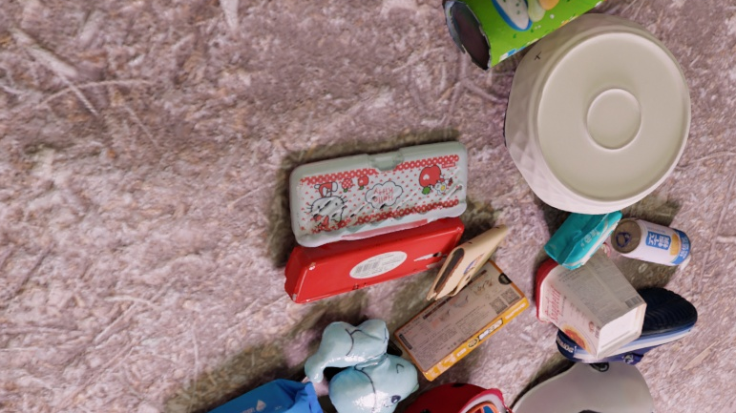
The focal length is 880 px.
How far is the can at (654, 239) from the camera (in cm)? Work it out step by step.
Edge pixels: (611, 233), (690, 252)
True size parallel to the image plane ≈ 11.2 cm
Size in the image = √((690 - 611)² + (252 - 233)²) = 81 px
Distance from the camera = focal length × true size / size in the image = 880 × 11.2 / 81 = 121.7 cm
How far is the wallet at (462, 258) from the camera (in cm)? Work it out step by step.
Edge pixels: (496, 226), (431, 300)
True size parallel to the image plane ≈ 11.4 cm
Size in the image = √((496 - 431)² + (300 - 226)²) = 98 px
Distance from the camera = focal length × true size / size in the image = 880 × 11.4 / 98 = 102.4 cm
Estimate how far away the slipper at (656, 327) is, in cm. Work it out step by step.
Edge pixels: (570, 360), (687, 300)
True size parallel to the image plane ≈ 19.7 cm
Size in the image = √((687 - 570)² + (360 - 300)²) = 131 px
Distance from the camera = focal length × true size / size in the image = 880 × 19.7 / 131 = 132.3 cm
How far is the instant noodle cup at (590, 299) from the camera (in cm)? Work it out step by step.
Edge pixels: (535, 305), (646, 305)
True size parallel to the image plane ≈ 14.7 cm
Size in the image = 646 - 535 = 111 px
Distance from the camera = focal length × true size / size in the image = 880 × 14.7 / 111 = 116.5 cm
